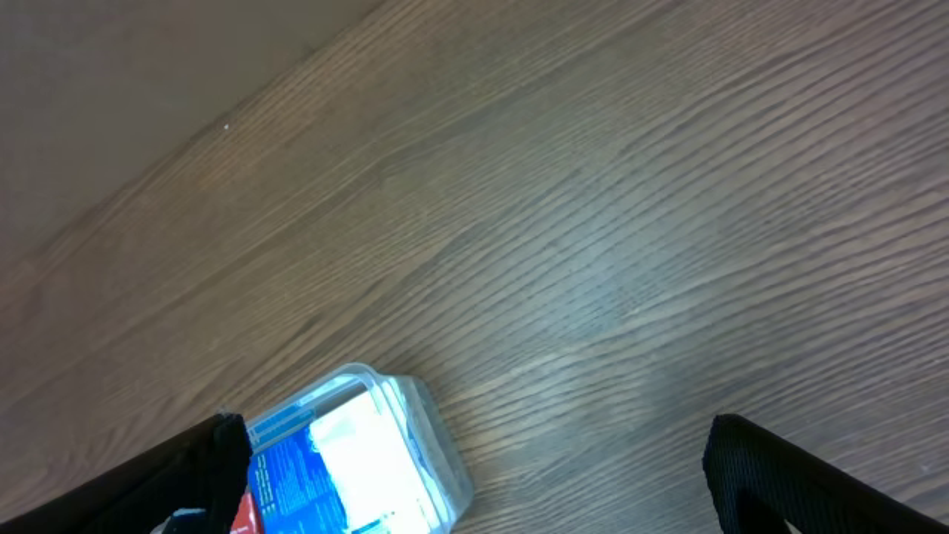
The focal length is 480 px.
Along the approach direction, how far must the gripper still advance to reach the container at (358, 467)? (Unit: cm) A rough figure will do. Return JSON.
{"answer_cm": 19}
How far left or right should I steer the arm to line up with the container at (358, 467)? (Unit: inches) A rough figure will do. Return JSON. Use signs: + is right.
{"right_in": -3}
